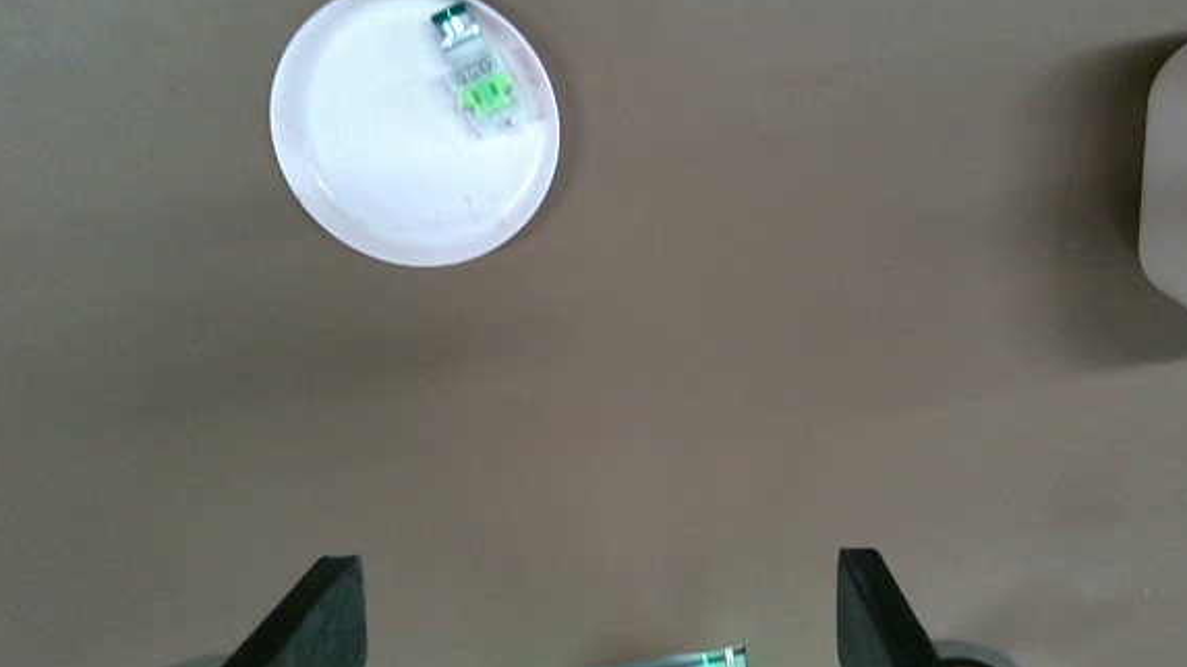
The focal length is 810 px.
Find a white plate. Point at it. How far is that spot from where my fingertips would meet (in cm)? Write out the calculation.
Where the fingertips would meet: at (606, 569), depth ≈ 16.4 cm
White plate: at (382, 154), depth ≈ 54.2 cm
Ahead = object depth - fingertip depth = 54.2 - 16.4 = 37.8 cm
Right of the fingertips ≈ -17.5 cm
Down from the fingertips ≈ -13.8 cm
Distance = sqrt(ahead^2 + right^2 + down^2) = sqrt(37.8^2 + (-17.5)^2 + (-13.8)^2) = 43.9 cm
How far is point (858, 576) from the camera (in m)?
0.136
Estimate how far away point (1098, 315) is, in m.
0.631
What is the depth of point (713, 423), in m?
0.631
